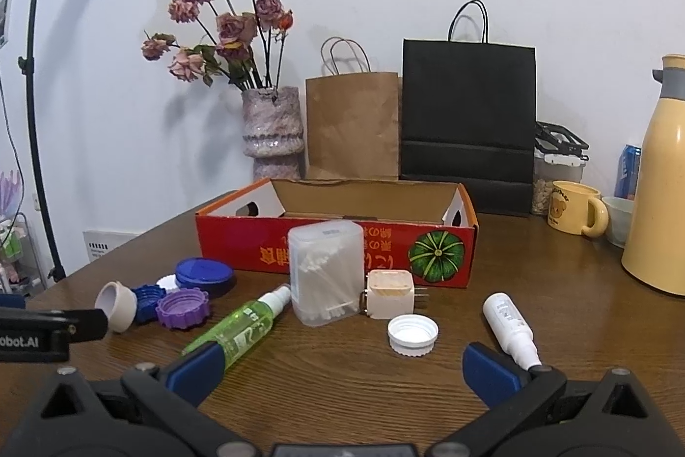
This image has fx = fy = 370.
Prompt: To focus on the mug instead of the purple lid, should a photographer set the lens farther or nearer?
Response: farther

Prompt: To set a cup down right next to the white bottle near (511, 328), which side of the image should it go on, left or right?
Response: right

Prompt: Which horizontal direction in the camera image points from the mug toward the purple lid: left or right?
Response: left

Prompt: To bring the white cap near (412, 335) into the middle of the view after focusing on the purple lid, should I tell the operator to pan left or right?
Response: right

Prompt: If the arm was aimed at the white bottle near (511, 328) but stopped at the green spray bottle near (245, 326), on which side of its target did it miss, left or right?
Response: left

Prompt: Reading the picture upward from its lower edge, which comes last, the green spray bottle near (245, 326) or the mug?
Response: the mug

